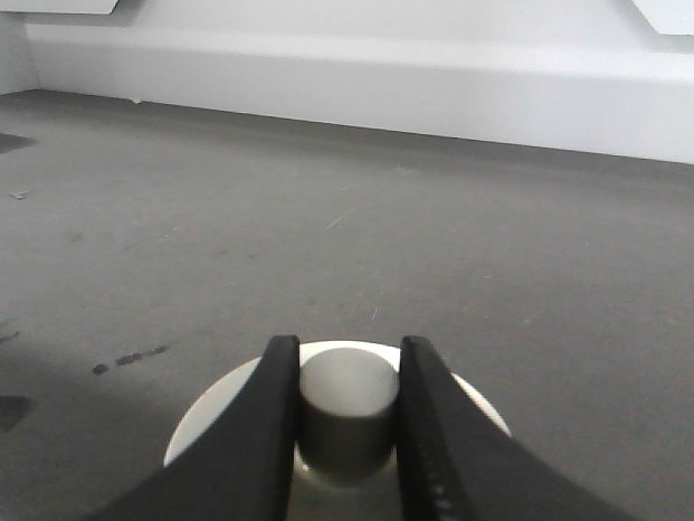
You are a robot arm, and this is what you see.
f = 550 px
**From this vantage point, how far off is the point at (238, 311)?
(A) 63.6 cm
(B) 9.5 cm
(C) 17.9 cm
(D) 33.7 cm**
(D) 33.7 cm

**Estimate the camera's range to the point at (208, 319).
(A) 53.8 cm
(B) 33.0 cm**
(B) 33.0 cm

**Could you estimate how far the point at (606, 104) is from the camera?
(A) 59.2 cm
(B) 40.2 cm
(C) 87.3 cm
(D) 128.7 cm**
(A) 59.2 cm

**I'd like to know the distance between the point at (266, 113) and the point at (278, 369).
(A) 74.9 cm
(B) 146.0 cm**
(A) 74.9 cm

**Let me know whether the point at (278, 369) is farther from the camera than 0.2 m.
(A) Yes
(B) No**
(B) No

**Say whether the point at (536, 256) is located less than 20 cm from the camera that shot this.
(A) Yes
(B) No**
(B) No

